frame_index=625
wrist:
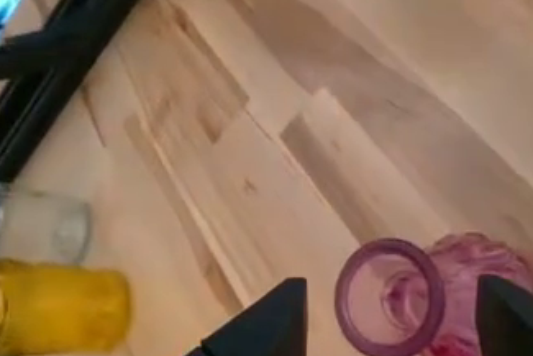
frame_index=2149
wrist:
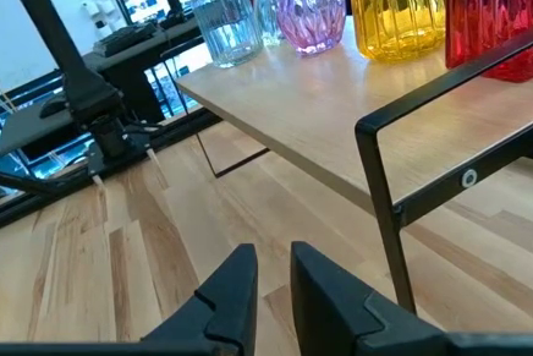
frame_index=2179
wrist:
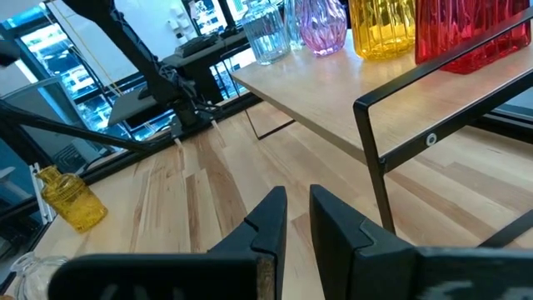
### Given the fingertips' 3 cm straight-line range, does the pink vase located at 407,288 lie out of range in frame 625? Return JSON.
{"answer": true}

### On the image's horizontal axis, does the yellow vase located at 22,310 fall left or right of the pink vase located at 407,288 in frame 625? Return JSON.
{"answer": "left"}

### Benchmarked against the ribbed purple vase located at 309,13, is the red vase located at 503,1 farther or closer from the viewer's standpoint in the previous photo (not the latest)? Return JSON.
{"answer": "closer"}

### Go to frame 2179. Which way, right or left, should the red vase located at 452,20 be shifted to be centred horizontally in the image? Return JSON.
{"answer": "left"}

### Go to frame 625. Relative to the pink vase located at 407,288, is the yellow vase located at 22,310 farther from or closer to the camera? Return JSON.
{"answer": "farther"}

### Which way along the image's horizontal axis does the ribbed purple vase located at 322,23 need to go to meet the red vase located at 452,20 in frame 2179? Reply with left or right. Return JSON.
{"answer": "right"}

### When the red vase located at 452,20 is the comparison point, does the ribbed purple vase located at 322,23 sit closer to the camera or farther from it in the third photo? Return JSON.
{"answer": "farther"}

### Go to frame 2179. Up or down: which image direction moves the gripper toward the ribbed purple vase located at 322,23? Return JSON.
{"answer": "up"}

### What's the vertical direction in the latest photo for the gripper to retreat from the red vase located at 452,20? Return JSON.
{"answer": "down"}

